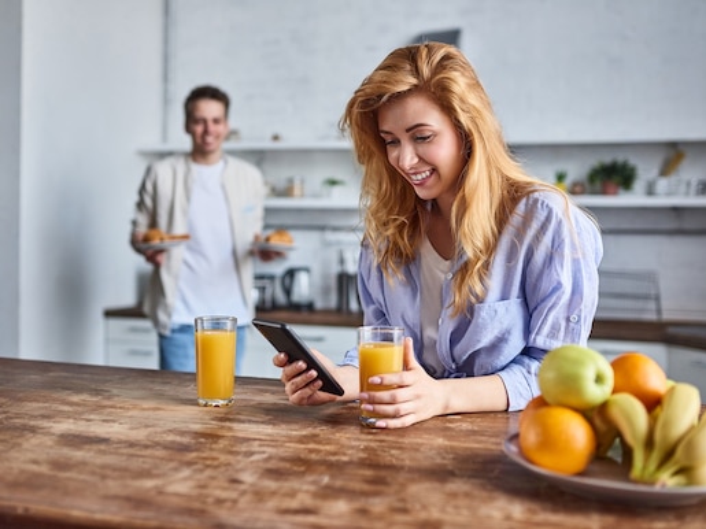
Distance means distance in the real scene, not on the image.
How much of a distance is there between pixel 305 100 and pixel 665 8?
1.97 metres

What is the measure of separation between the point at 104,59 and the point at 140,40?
45 cm

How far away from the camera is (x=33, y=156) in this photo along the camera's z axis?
3.84 m

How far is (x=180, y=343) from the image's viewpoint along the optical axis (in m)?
3.78

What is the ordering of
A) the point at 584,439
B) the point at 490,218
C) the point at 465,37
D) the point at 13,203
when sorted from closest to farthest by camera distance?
the point at 584,439 < the point at 490,218 < the point at 13,203 < the point at 465,37

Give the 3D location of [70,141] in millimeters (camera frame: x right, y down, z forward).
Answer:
(-1379, -599, 4099)

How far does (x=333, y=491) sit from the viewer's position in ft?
3.63

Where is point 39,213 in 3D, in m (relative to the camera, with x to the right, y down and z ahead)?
(-1.45, -0.24, 3.88)

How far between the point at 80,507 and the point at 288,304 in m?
3.66

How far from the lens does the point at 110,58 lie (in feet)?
14.6

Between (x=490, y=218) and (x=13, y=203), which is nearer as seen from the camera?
(x=490, y=218)

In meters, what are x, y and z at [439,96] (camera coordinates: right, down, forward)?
(0.18, -0.34, 1.72)

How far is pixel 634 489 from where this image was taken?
1.02 meters

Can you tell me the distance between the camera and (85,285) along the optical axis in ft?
14.0

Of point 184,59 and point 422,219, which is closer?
point 422,219

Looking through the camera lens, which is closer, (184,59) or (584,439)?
(584,439)

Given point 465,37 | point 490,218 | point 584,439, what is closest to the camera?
point 584,439

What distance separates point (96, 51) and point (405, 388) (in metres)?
3.43

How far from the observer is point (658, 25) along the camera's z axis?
4.34 m

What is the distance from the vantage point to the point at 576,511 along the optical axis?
1.04 meters

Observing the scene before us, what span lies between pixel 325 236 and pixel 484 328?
3.21 metres

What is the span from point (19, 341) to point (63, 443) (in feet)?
8.72

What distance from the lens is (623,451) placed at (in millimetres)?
1153
